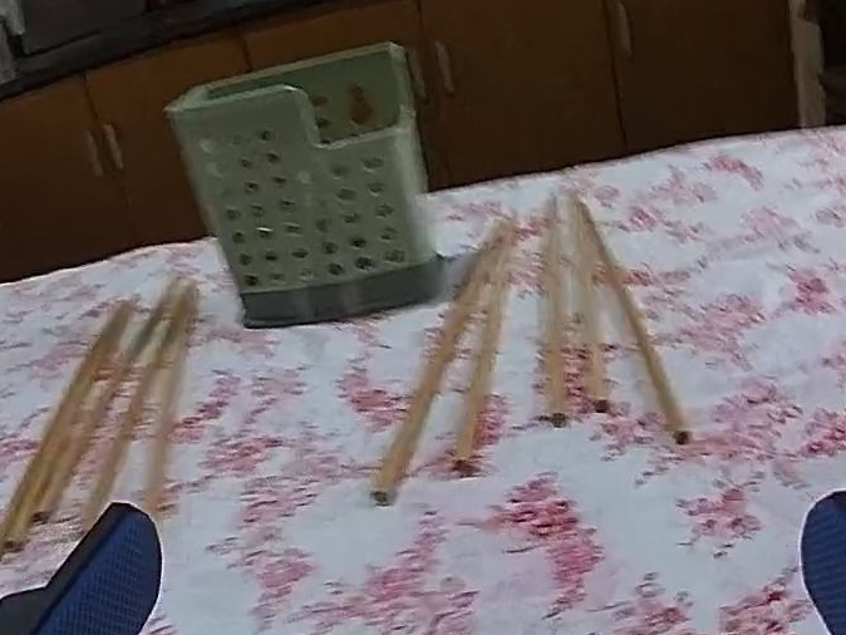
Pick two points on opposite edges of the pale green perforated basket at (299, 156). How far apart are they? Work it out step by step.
True span ≈ 13.2 cm
Edge pixels: (204, 215), (423, 168)
Apparent span = √((423 − 204)² + (215 − 168)²) = 224 px
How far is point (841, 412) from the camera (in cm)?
30.0
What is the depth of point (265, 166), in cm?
41.5
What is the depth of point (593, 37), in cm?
154.2
